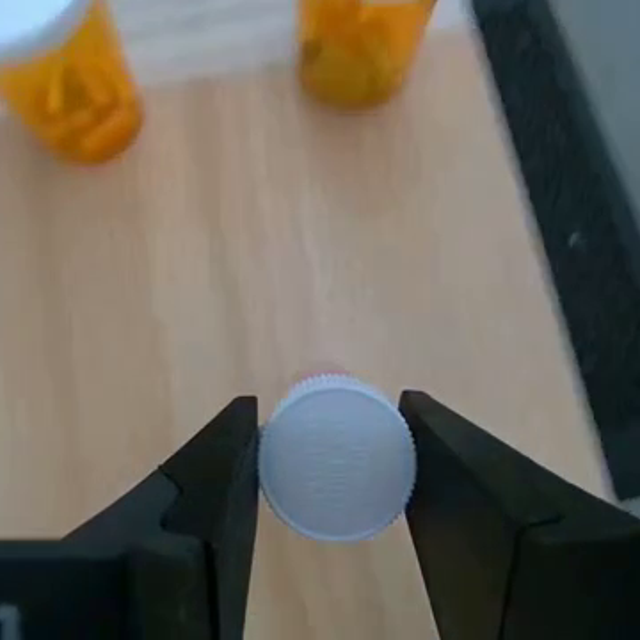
How much jaw opening does the pink bottle at [338, 457] require? [millimetres] Tell me briefly.
About 25 mm across.
Depth estimate for the pink bottle at [338, 457], please. [millimetres] Tell me briefly.
It's about 92 mm away.
